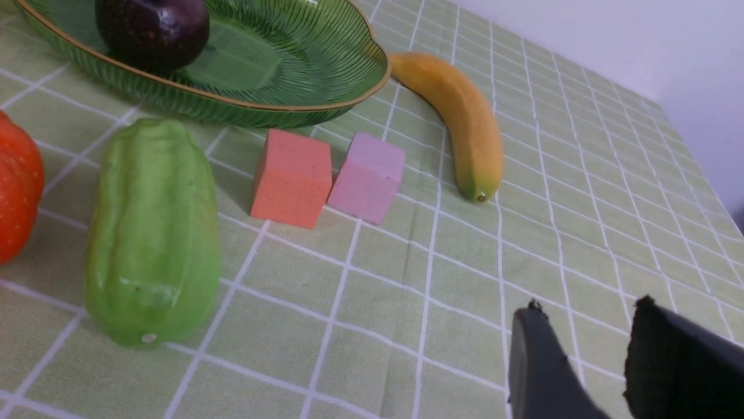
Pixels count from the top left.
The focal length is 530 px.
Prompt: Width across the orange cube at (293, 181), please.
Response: ~0.039 m.

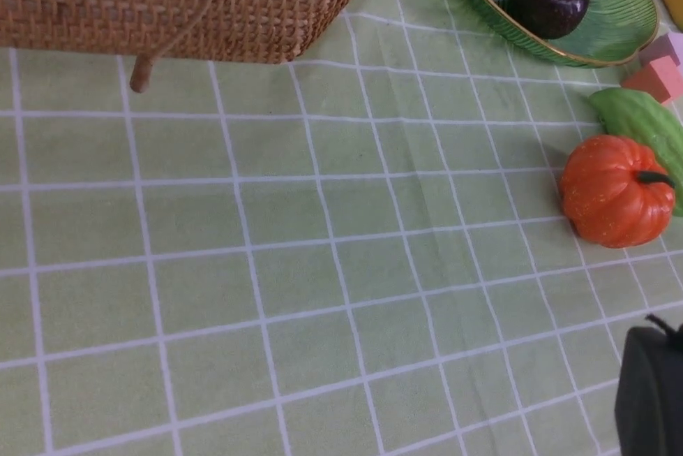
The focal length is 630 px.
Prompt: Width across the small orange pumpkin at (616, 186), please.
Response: ~0.079 m.

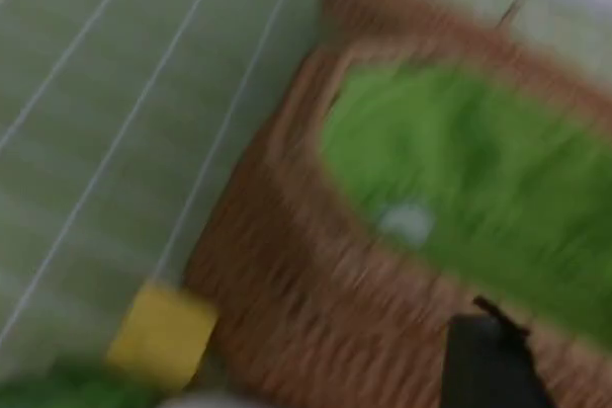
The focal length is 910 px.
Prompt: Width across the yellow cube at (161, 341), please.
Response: ~0.035 m.

